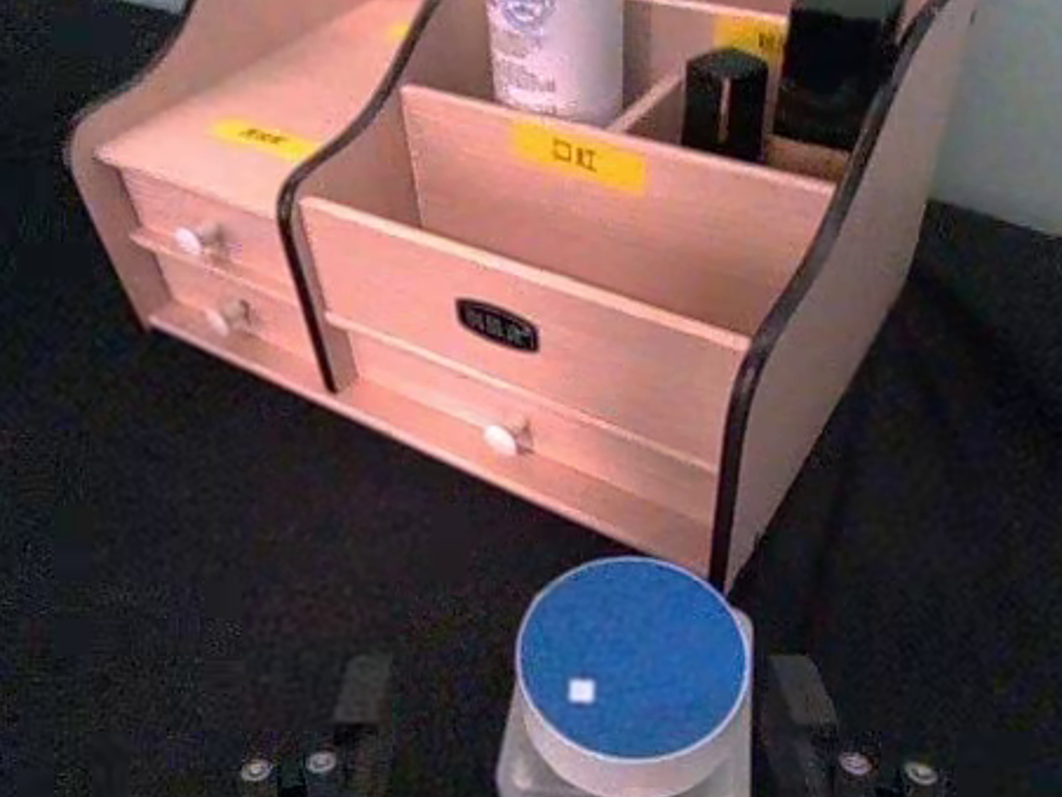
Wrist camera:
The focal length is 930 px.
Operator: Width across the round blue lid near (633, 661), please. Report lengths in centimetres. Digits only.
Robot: 5.3
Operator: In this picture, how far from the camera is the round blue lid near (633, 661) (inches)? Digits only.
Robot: 8.3
